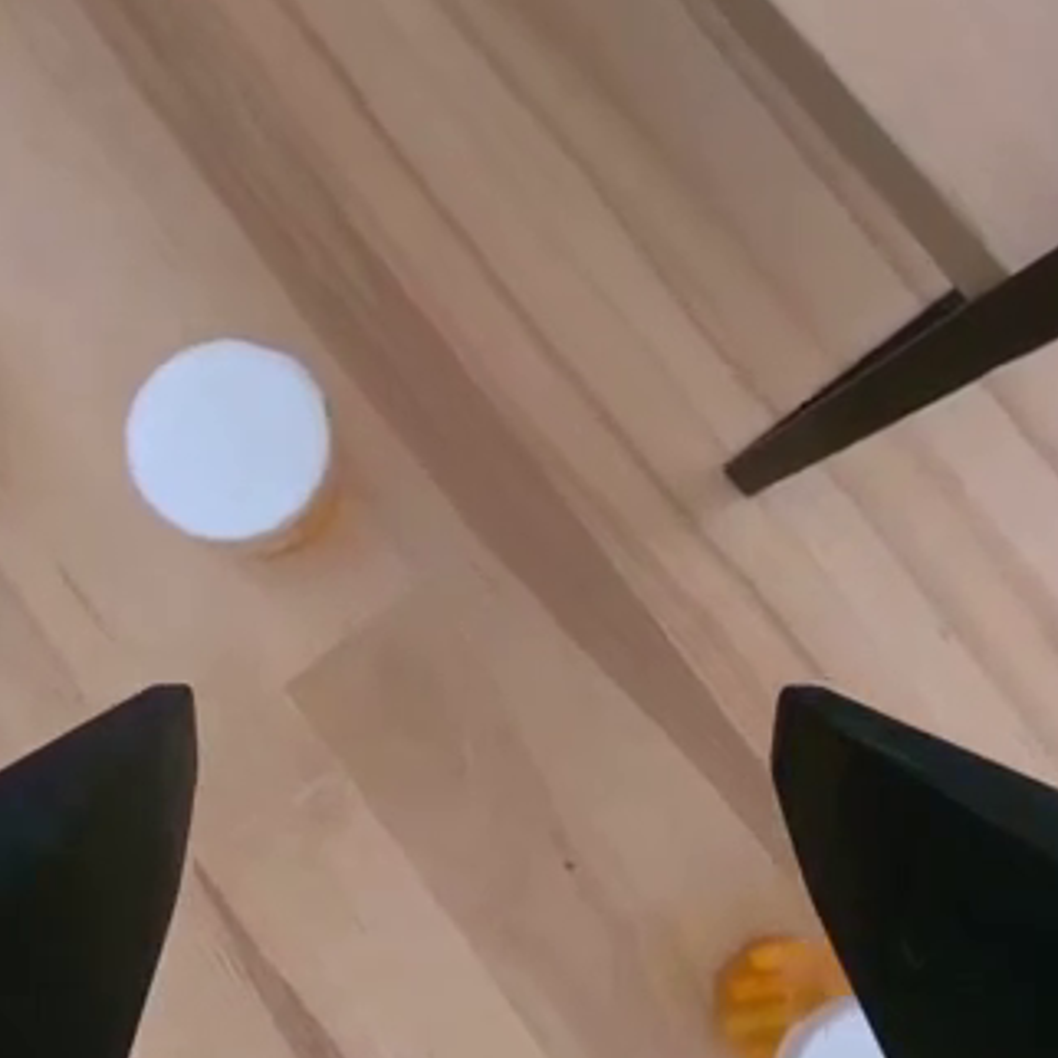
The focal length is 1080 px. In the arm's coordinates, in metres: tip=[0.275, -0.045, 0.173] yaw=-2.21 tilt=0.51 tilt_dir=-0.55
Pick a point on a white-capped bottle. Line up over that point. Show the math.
White-capped bottle: at (228, 441)
Where the gripper would land: (471, 711)
Error right in the image ≈ -0.054 m
Error up in the image ≈ 0.059 m
Image right, in the arm's axes = (cos(yaw), sin(yaw)) = (cos(-2.21), sin(-2.21)) = (-0.597, -0.803)
Image up, in the arm's axes = (-sin(yaw), cos(yaw)) = (0.803, -0.597)
Move = error right · image right + error up · image up = -0.054 · (-0.597, -0.803) + 0.059 · (0.803, -0.597) = (0.080, 0.008) m
Goal = tip + move = (0.275, -0.045) + (0.080, 0.008) = (0.355, -0.037) m
Distance to move = √(0.080² + 0.008²) = 0.080 m
Already lined up (within 0.02 m)? 0.080 ≥ 0.02, so no
